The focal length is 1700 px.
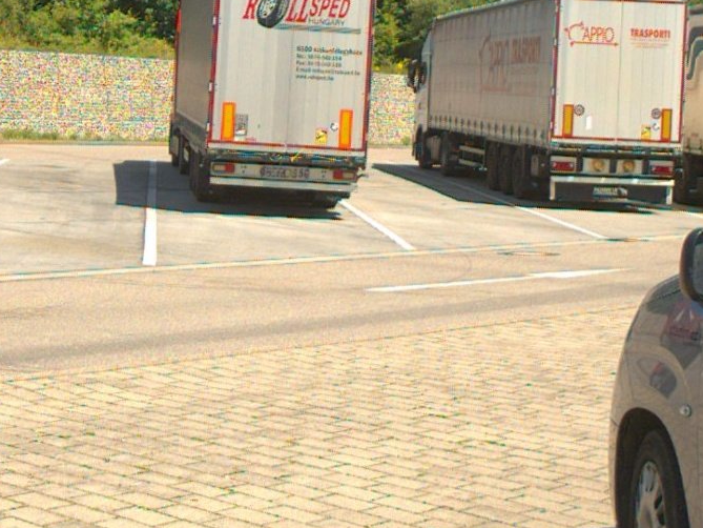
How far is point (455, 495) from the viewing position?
22.5 ft

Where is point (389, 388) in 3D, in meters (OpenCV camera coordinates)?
(0.20, 0.64, 9.34)

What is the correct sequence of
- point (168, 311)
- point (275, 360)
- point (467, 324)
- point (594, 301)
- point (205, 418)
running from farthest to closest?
point (594, 301)
point (168, 311)
point (467, 324)
point (275, 360)
point (205, 418)

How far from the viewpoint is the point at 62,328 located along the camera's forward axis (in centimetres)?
1241

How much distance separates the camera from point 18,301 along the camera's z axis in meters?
14.5

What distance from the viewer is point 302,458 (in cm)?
737

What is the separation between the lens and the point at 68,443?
7.45 m

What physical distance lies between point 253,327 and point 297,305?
6.13 feet

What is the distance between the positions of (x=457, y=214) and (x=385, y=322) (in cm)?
1624

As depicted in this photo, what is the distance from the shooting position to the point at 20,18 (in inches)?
2138

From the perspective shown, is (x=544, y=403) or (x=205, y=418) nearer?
(x=205, y=418)

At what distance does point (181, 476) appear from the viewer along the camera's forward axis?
687 cm

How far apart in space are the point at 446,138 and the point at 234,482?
121ft

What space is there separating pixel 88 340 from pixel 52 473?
4.96 m

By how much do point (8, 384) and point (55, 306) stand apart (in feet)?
17.4

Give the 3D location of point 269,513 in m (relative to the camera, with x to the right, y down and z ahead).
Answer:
(-0.31, 0.88, 6.34)

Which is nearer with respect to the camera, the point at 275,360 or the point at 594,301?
the point at 275,360

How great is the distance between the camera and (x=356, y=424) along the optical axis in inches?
323

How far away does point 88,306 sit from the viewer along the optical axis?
14.2 meters

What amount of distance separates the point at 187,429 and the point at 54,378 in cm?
137

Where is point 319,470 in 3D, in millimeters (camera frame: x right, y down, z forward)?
(-134, 816, 7159)

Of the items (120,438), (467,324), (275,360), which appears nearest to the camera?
(120,438)

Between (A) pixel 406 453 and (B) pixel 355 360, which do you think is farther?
(B) pixel 355 360
